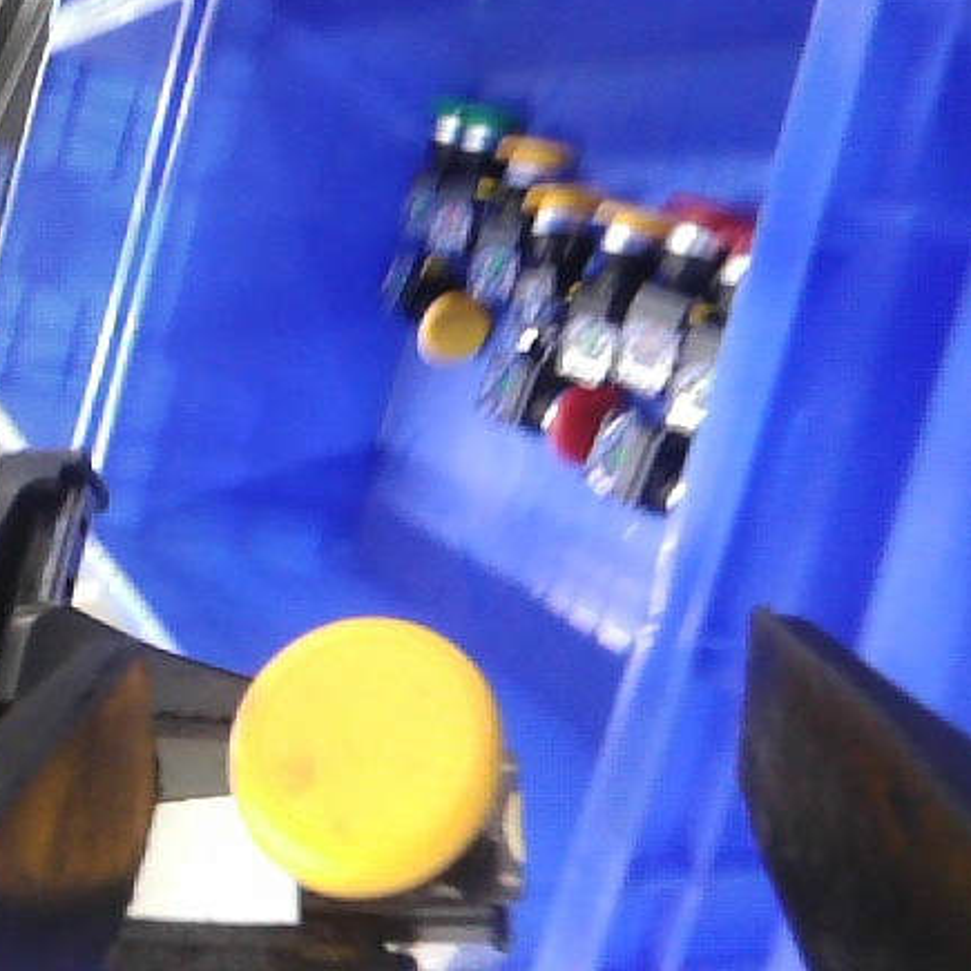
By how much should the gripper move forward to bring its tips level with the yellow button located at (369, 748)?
1.7 cm

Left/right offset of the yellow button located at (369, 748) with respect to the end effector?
left: 0.9 cm

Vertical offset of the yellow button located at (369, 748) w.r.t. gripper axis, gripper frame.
down: 1.8 cm

